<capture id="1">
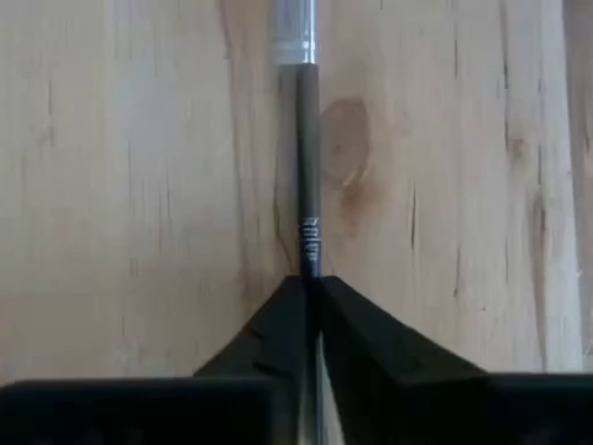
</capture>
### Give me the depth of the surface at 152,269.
It's roughly 9 cm from the lens.

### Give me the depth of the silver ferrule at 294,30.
The depth is 9 cm.

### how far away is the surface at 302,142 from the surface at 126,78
Approximately 4 cm.

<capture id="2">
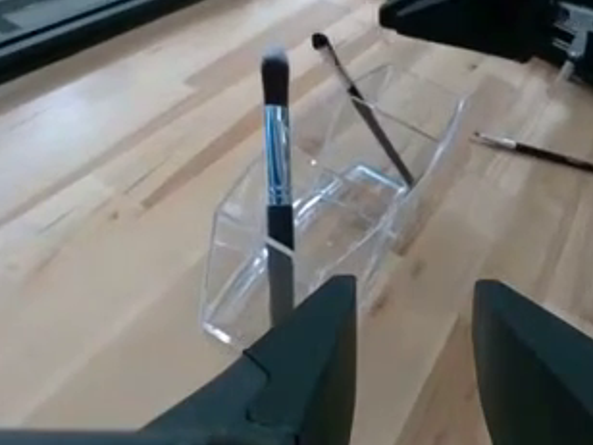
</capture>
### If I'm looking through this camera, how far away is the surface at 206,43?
It's roughly 51 cm from the lens.

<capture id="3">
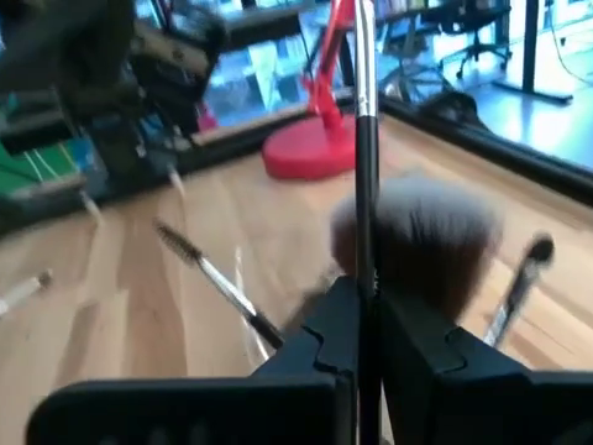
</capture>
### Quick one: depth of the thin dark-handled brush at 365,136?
I'd say 10 cm.

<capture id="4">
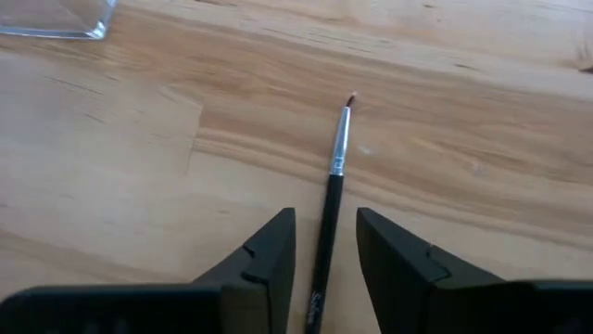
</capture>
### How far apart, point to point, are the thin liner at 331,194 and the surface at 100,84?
Best guess: 12 cm.

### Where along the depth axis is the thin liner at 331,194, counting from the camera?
Roughly 12 cm.

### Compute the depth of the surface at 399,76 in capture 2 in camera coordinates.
Looks like 54 cm.

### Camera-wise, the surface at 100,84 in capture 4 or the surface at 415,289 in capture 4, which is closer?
The surface at 415,289 in capture 4.

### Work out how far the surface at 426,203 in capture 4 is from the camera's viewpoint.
12 cm, roughly.

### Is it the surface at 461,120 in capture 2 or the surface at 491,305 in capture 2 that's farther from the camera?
That would be the surface at 461,120 in capture 2.

